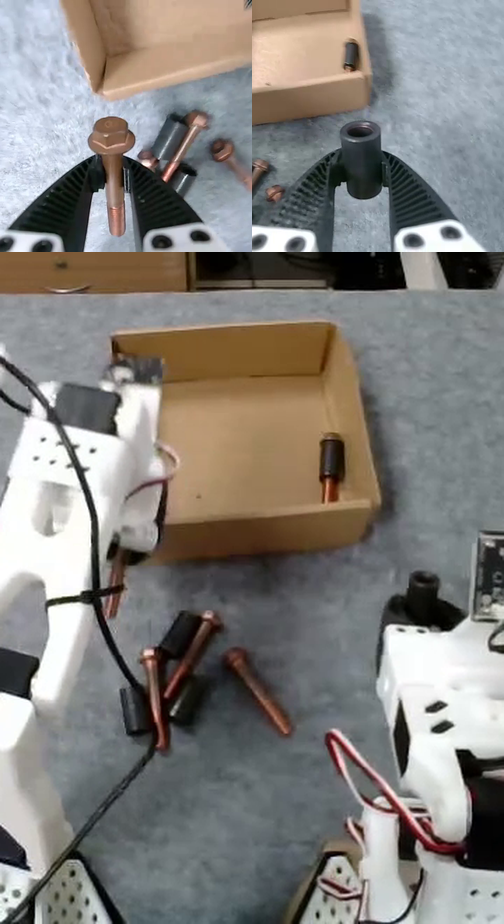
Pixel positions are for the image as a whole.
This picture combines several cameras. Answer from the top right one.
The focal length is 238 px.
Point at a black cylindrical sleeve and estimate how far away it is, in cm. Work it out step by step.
Location: (361, 176)
Edge pixels: (359, 121), (364, 198)
Apparent span = sqrt((364 - 359)^2 + (198 - 121)^2) = 77 px
True span ≈ 4.1 cm
Distance = focal length * true span / apparent span = 238 * 4.1 / 77 = 12.7 cm
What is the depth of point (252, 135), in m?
0.274
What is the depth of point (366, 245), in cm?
22.3
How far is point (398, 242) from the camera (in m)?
0.076
